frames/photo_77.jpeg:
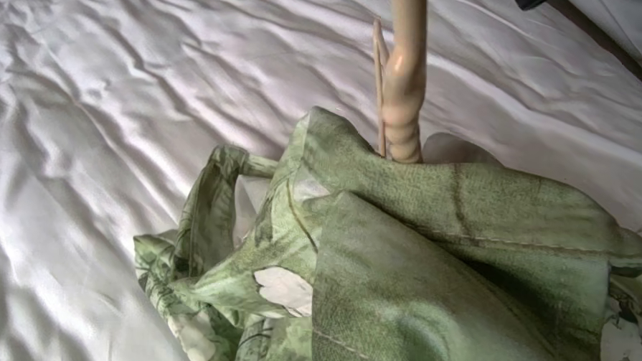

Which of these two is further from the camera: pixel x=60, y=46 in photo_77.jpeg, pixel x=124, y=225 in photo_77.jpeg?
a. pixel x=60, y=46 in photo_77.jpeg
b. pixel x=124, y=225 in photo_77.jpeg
a

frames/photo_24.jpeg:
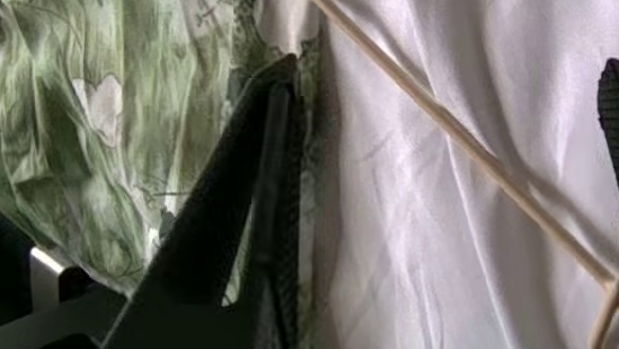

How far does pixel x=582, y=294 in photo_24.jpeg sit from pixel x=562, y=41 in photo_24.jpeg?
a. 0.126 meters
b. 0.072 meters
b

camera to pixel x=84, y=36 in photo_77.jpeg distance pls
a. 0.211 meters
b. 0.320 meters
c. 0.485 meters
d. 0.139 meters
c

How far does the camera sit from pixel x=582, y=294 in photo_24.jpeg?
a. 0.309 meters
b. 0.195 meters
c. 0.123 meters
b

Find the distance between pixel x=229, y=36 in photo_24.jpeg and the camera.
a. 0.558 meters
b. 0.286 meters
b

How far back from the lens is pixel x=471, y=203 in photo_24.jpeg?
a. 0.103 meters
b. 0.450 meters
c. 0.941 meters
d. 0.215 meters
d

